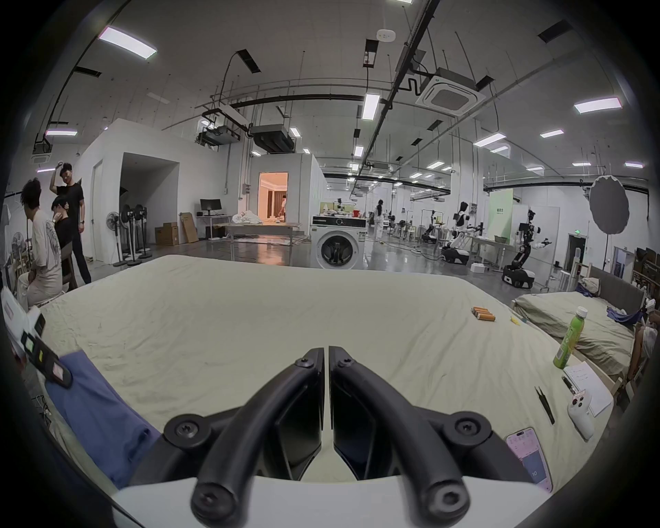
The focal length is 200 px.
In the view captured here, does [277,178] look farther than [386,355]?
Yes

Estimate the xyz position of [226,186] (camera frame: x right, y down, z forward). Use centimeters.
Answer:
(-368.2, -276.6, 598.5)

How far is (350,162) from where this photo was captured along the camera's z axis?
310.79 inches

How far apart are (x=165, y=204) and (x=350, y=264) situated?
5680 mm

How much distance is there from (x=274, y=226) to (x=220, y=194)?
5653 millimetres

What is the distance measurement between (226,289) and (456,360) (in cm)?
79.7

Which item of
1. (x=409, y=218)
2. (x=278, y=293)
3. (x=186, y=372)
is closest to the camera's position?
(x=186, y=372)

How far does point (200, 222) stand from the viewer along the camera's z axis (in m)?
5.323

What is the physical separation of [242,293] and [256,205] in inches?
279.86

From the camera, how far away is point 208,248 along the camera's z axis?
4276 millimetres

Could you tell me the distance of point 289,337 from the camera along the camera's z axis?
45.7cm

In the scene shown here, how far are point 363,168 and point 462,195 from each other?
4.169 m

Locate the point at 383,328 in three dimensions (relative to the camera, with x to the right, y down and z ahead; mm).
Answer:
(149, 180, 516)

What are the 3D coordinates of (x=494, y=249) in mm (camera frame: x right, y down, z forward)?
(4790, -443, 4392)

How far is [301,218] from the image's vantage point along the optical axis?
695.7 cm

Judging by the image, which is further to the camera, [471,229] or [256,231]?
[471,229]

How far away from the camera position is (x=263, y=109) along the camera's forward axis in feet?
18.466

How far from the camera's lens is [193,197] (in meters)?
4.793

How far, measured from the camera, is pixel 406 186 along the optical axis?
7.413 metres

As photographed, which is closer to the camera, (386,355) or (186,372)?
(186,372)

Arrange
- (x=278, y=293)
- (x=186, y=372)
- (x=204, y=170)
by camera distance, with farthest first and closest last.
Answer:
1. (x=204, y=170)
2. (x=278, y=293)
3. (x=186, y=372)

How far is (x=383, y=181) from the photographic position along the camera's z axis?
24.469ft

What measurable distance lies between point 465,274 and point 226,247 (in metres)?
5.537
